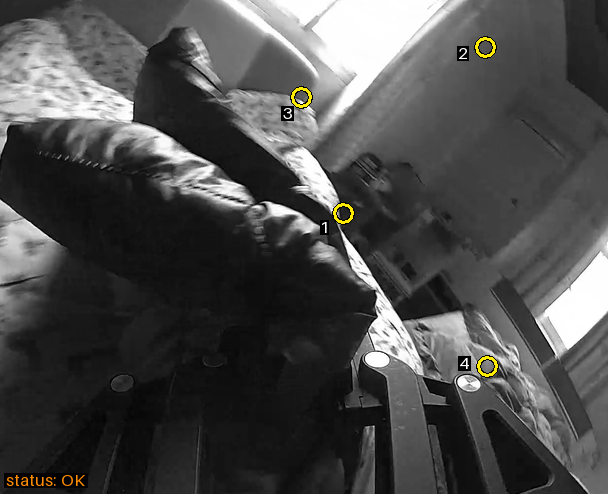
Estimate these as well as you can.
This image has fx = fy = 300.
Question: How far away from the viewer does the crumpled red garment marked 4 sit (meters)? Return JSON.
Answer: {"estimate_m": 1.05}

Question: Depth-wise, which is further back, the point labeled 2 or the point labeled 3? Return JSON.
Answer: {"estimate": "point labeled 2"}

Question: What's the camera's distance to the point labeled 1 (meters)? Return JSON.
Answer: {"estimate_m": 1.97}

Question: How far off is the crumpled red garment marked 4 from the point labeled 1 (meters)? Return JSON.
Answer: {"estimate_m": 1.28}

